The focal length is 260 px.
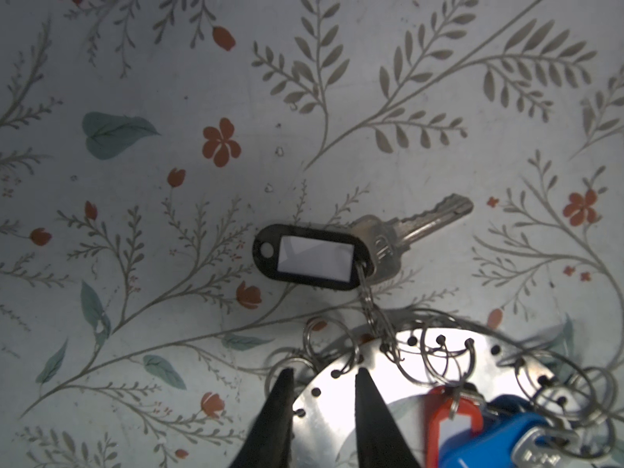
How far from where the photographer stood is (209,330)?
12.0 centimetres

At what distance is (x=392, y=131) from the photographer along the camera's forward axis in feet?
0.330

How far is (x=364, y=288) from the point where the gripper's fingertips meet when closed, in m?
0.039

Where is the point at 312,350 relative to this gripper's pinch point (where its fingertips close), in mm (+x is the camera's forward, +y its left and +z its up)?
(22, 2, 3)

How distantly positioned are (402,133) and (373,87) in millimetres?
20

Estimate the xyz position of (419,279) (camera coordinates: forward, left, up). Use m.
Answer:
(0.107, -0.045, -0.018)

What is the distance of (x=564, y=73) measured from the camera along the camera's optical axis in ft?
0.300

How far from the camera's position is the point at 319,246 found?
0.109 meters

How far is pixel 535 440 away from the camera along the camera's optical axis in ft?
0.334

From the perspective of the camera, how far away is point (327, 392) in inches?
4.43

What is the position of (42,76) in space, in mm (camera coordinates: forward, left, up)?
(113, 111, 61)

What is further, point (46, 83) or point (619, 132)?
point (46, 83)

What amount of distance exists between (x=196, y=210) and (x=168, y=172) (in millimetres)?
19

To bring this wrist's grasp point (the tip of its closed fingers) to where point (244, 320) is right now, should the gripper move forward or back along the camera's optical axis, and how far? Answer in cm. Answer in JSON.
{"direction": "forward", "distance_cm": 2.3}

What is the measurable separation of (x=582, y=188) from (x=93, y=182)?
19.8cm

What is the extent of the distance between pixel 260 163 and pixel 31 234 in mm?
110

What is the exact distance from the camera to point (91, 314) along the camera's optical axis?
12.5cm

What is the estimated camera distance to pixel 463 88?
0.315ft

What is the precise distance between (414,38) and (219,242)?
10.7 centimetres

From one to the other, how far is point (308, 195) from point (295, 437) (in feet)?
0.333

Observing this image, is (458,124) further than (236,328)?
No

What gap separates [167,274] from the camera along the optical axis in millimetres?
119

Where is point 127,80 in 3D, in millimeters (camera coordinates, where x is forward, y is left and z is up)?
(110, 74, 58)

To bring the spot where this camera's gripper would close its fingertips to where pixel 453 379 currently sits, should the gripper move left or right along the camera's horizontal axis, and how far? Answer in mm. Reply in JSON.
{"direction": "right", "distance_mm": 57}
